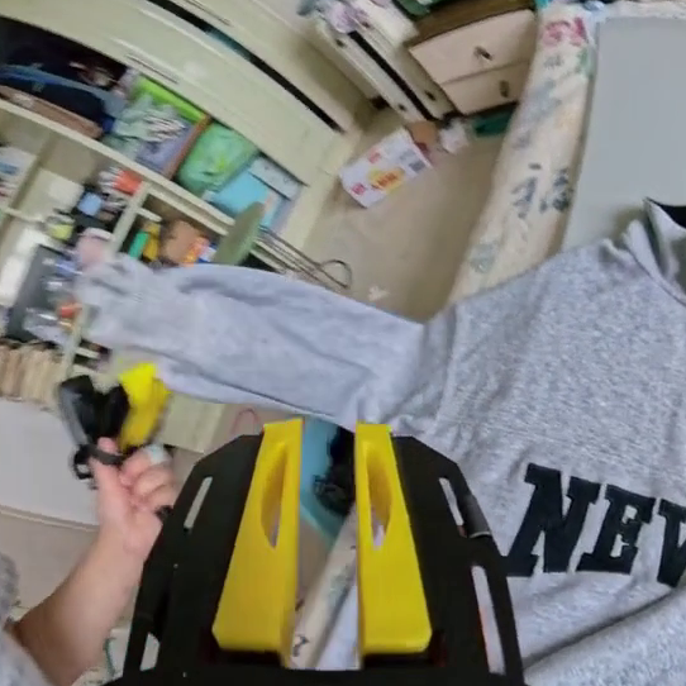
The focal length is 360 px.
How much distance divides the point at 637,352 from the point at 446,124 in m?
1.90

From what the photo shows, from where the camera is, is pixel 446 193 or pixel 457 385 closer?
pixel 457 385

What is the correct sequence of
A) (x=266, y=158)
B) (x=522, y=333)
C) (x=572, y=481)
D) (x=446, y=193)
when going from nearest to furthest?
(x=572, y=481) → (x=522, y=333) → (x=446, y=193) → (x=266, y=158)

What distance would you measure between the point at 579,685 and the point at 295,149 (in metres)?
2.86

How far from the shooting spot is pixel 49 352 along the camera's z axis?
5.639 ft

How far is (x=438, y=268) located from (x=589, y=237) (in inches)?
40.95

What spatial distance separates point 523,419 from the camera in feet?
1.46

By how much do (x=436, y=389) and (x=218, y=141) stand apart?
7.458 ft

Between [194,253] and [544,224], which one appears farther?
[194,253]

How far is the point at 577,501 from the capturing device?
0.34 meters

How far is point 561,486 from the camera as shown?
366mm

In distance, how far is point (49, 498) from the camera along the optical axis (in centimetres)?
217.1

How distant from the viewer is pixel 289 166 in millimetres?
2417

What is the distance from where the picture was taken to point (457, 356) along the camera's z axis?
593 millimetres

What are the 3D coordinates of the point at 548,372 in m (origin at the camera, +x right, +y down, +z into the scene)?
(0.285, 0.028, 0.454)

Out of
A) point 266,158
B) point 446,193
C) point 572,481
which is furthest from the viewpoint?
point 266,158

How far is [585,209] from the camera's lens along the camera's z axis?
1.723ft

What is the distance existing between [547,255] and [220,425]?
2.19 meters

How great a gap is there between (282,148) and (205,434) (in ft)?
6.68

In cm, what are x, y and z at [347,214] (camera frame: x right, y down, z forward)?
(3.1, -82.1, 226.5)

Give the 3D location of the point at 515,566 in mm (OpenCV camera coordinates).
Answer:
(219, 260, 350)

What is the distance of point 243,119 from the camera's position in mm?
2154

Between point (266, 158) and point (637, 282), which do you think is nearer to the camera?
point (637, 282)
